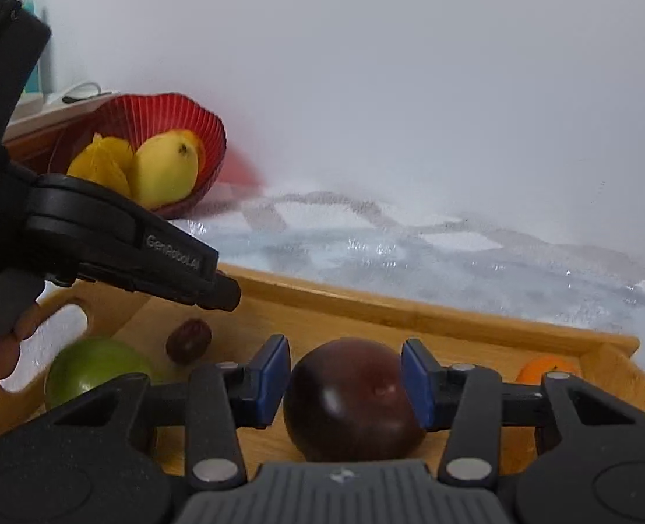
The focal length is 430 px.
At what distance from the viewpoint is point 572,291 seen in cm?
34.8

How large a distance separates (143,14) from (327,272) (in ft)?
1.637

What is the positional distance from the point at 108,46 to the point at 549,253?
704 mm

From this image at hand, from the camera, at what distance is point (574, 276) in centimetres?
37.4

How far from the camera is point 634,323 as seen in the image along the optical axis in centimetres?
30.6

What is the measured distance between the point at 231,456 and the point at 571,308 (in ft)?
1.133

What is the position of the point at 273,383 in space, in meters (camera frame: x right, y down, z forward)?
(-0.013, 0.031, 0.108)

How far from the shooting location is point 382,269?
0.377 metres

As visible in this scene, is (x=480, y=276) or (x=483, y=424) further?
(x=480, y=276)

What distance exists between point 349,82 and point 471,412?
0.508 m

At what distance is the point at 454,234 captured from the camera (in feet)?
1.573

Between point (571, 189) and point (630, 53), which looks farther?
point (571, 189)

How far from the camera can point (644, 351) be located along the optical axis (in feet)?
0.885

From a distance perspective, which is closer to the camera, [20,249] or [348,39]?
[20,249]

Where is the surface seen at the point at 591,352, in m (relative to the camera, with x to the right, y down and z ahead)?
(0.176, 0.062, 0.244)

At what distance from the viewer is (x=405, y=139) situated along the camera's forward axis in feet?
1.732

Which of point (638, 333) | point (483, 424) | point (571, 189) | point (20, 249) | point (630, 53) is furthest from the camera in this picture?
point (571, 189)

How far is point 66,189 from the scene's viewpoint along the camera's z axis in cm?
12.5

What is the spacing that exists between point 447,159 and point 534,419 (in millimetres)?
483

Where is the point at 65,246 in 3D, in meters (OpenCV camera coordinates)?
(-0.090, -0.004, 0.133)

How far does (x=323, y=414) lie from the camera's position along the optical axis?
141 mm

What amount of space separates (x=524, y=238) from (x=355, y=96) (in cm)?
27.6

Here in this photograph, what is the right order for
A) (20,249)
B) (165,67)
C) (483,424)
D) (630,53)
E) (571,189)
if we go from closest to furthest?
(483,424) < (20,249) < (630,53) < (571,189) < (165,67)
